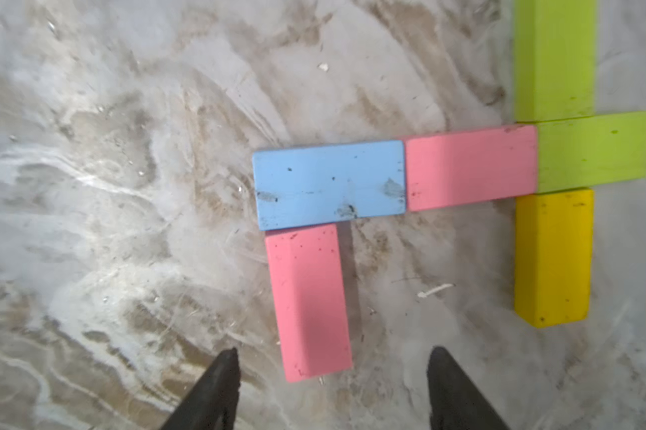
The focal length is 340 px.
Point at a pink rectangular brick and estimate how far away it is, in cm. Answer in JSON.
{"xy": [466, 167], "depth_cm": 14.3}
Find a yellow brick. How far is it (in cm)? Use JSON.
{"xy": [552, 217], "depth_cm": 15.4}
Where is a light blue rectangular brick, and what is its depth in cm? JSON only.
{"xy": [323, 184], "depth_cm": 13.3}
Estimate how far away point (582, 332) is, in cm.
18.3
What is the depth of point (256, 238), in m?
0.146
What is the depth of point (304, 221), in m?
0.134
